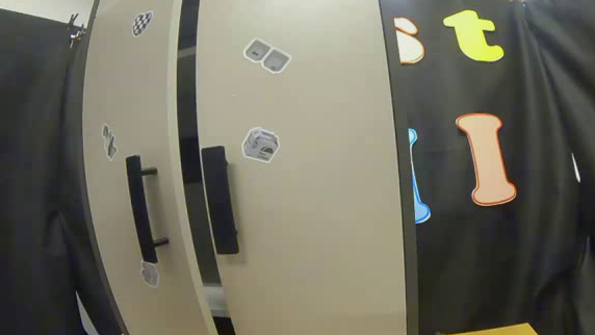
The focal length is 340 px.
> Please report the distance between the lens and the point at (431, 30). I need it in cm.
roughly 96.9 centimetres
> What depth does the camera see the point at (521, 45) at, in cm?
roughly 92.0 centimetres
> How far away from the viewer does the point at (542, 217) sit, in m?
roughly 0.805 metres
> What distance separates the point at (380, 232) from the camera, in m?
roughly 0.377 metres
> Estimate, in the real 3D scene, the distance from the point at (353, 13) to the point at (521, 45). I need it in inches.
roughly 37.4 inches
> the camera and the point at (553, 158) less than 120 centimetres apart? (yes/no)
yes
